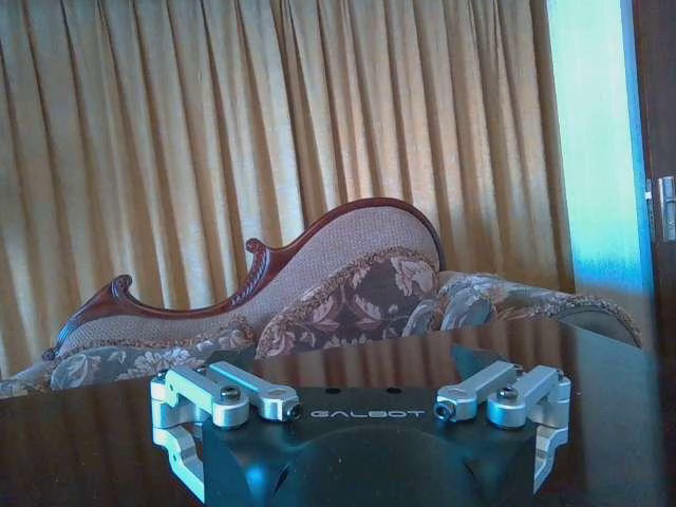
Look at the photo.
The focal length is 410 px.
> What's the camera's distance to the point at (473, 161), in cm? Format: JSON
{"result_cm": 241.9}
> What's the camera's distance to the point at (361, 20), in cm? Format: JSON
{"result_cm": 230.8}
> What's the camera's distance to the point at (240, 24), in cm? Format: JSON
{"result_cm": 220.6}
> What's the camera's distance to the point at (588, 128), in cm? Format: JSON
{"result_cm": 180.2}
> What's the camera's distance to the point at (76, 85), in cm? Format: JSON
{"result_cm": 213.2}
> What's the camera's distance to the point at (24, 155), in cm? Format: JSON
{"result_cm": 212.1}
